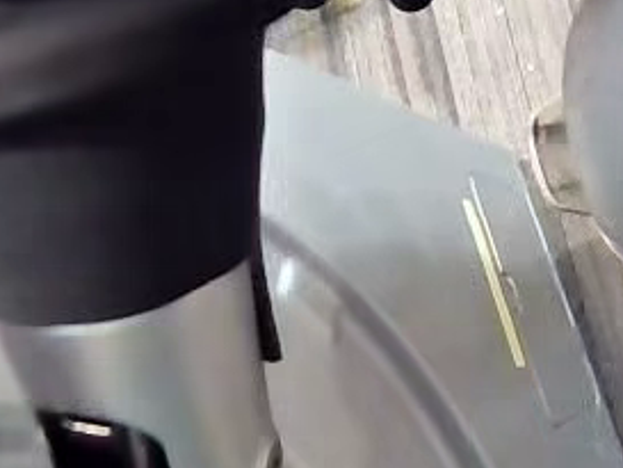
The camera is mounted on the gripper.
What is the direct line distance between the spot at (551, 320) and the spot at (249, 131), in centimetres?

I get 43.3 cm.

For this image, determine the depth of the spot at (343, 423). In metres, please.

Depth: 0.257 m.

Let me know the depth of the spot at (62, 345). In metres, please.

Estimated at 0.066 m.

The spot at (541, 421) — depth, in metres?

Roughly 0.391 m from the viewpoint.

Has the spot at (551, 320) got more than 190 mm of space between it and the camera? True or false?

True.

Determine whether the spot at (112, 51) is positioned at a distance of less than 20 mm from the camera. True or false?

False.

